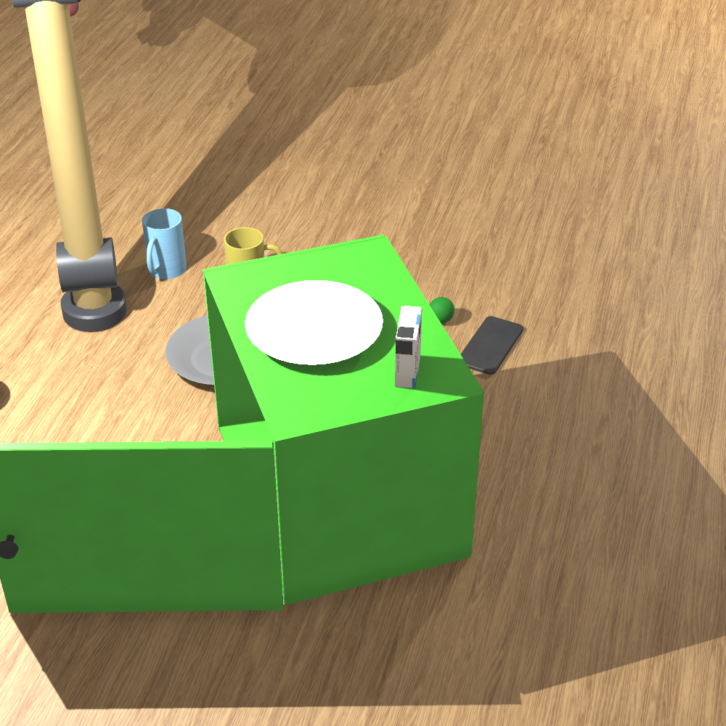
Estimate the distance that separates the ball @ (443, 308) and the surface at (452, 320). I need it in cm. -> about 5 centimetres
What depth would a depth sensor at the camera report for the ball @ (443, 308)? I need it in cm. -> about 231 centimetres
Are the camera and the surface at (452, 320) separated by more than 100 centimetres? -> yes
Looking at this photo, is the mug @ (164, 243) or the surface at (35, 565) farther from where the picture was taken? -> the mug @ (164, 243)
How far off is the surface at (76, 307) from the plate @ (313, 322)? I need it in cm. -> about 67 centimetres
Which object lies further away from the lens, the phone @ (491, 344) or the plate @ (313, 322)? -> the phone
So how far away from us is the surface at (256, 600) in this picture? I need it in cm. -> about 182 centimetres
